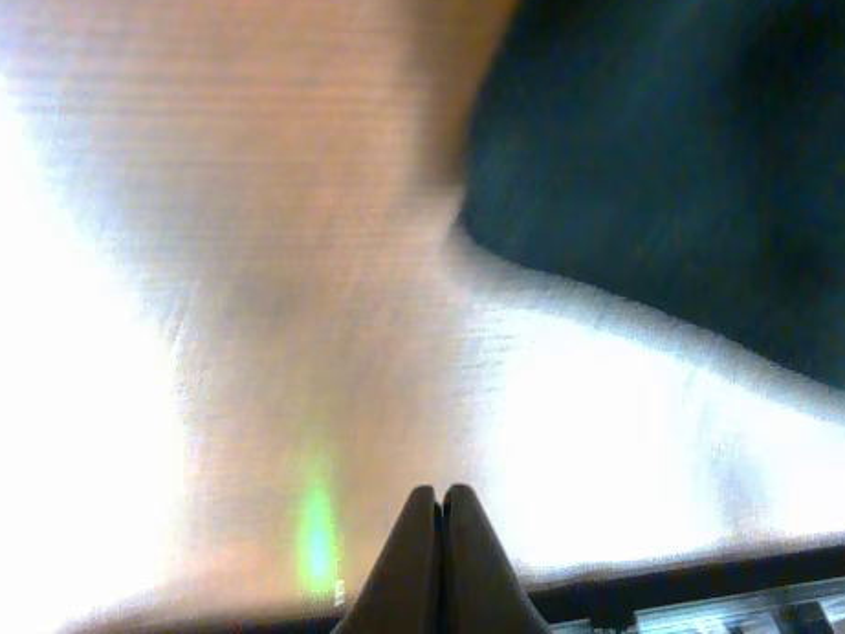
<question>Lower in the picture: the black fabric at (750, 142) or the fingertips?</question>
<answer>the fingertips</answer>
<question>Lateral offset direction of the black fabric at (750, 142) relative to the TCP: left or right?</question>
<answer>right</answer>
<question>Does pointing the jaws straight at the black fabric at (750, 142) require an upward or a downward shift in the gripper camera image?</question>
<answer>up</answer>
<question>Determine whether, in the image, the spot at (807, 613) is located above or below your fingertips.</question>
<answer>below</answer>
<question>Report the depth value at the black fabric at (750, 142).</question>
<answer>84 mm</answer>
